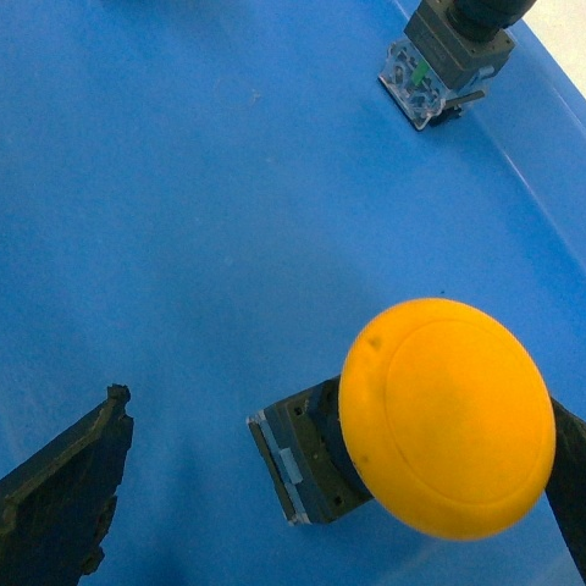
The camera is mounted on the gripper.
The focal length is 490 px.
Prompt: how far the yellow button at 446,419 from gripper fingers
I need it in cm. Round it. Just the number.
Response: 3

